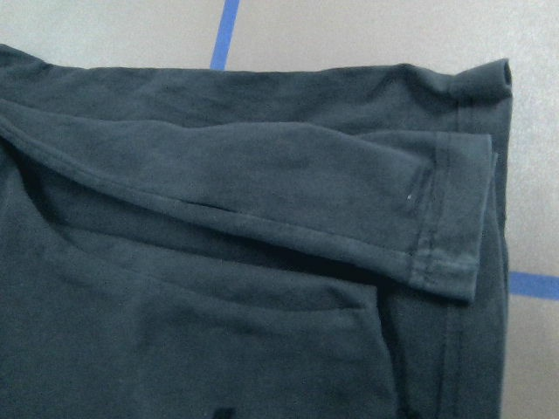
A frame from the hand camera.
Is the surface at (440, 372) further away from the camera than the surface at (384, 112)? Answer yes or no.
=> No.
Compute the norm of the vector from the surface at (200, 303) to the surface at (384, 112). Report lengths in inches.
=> 5.1 inches.
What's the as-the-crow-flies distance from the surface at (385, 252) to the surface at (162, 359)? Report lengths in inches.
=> 4.5 inches.
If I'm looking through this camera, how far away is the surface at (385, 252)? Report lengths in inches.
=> 6.7 inches.
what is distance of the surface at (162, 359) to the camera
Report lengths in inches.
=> 7.4 inches.
